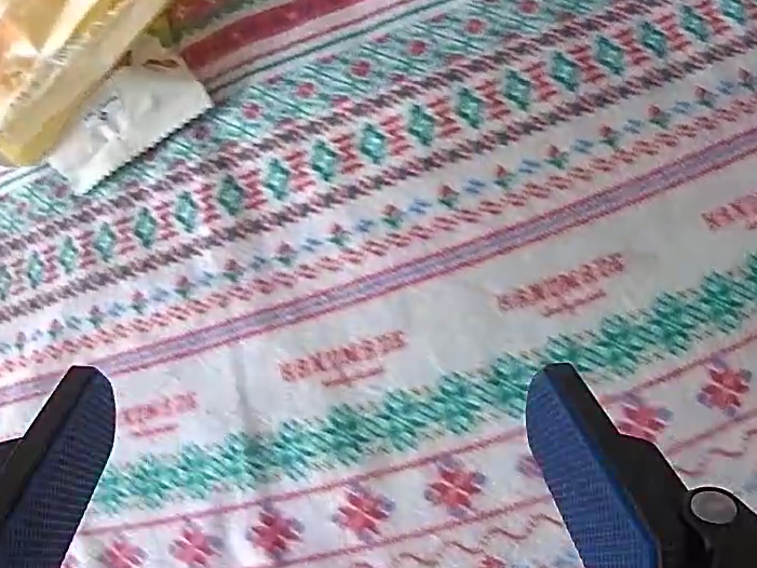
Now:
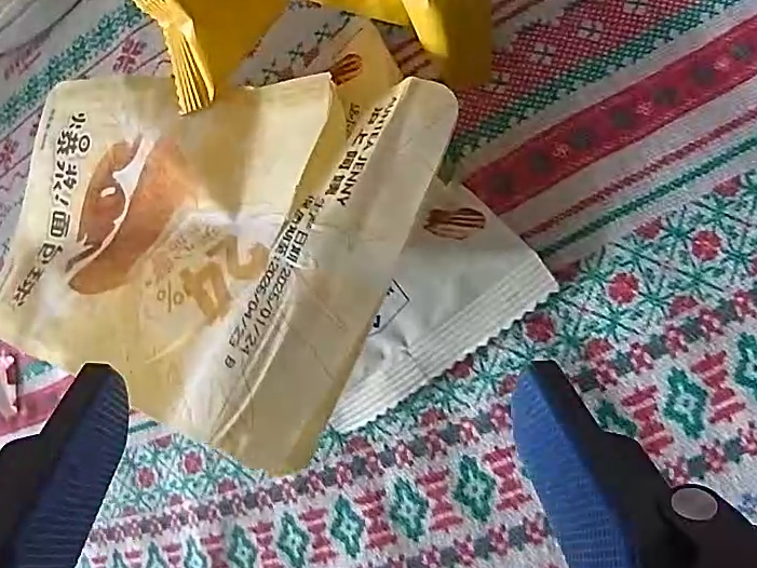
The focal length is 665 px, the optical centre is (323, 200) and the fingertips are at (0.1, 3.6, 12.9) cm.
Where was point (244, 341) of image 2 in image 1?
[23, 98]
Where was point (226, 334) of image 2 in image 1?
[14, 96]
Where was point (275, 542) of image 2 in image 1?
[24, 271]
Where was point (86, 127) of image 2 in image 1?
out of view
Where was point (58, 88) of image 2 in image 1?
out of view
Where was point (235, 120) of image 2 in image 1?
[53, 2]
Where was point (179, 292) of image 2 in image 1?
out of view
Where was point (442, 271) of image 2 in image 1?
[144, 89]
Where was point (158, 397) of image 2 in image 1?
out of view
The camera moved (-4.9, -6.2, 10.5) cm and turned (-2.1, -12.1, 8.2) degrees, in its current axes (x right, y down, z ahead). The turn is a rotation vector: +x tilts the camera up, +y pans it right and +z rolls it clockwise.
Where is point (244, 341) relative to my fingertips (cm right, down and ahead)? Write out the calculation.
In image 1: (23, 98)
Lens distortion: significant, but it mostly cancels in the depth
With the camera's turn undone = (23, 98) rotated by (2.1, 12.1, -8.2) degrees = (166, 112)
Disparity in y = 112 − 341 = -229 px
Pixels from centre = 112 − 200 = -88 px
Depth = (focal length × move down − pixels from centre × move ahead) ÷ disparity = (665 × (-6.2) − (-88) × 10.5) ÷ (-229) = (-4123 − (-924)) ÷ (-229) = -3199 ÷ (-229) = 14.0 cm
Right of the camera = (x − centre x) × depth ÷ focal length = (244 − 323) × 14.0 ÷ 665 = -1.7 cm
Down from the camera = (y − centre y) × depth ÷ focal length = (341 − 200) × 14.0 ÷ 665 = 3.0 cm
From the fingertips = (right, down, depth) − fingertips = (-1.7, 3.0, 14.0) − (0.1, 3.6, 12.9) = (-1.8, -0.6, 1.1) cm
If I closed now, would that point be between the fingertips? maybe
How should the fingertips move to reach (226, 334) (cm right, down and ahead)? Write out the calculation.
In image 1: (14, 96)
Lens distortion: significant, but it mostly cancels in the depth
With the camera's turn undone = (14, 96) rotated by (2.1, 12.1, -8.2) degrees = (158, 112)
Disparity in y = 112 − 334 = -222 px
Pixels from centre = 112 − 200 = -88 px
Depth = (focal length × move down − pixels from centre × move ahead) ÷ disparity = (665 × (-6.2) − (-88) × 10.5) ÷ (-222) = (-4123 − (-924)) ÷ (-222) = -3199 ÷ (-222) = 14.4 cm
Right of the camera = (x − centre x) × depth ÷ focal length = (226 − 323) × 14.4 ÷ 665 = -2.1 cm
Down from the camera = (y − centre y) × depth ÷ focal length = (334 − 200) × 14.4 ÷ 665 = 2.9 cm
From the fingertips = (right, down, depth) − fingertips = (-2.1, 2.9, 14.4) − (0.1, 3.6, 12.9) = (-2.2, -0.7, 1.5) cm
If I closed now, would that point be between the fingertips? no
